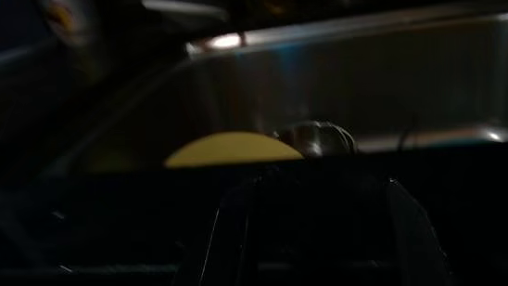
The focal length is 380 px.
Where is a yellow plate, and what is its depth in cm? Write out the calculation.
Location: (231, 148)
Endpoints: (174, 152), (285, 144)
Size in the image = √((285 − 174)² + (152 − 144)²) = 111 px
True size ≈ 12.8 cm
Depth = focal length × true size / size in the image = 380 × 12.8 / 111 = 43.8 cm
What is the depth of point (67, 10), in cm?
58.4
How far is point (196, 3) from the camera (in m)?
0.531
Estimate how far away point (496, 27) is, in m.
0.478
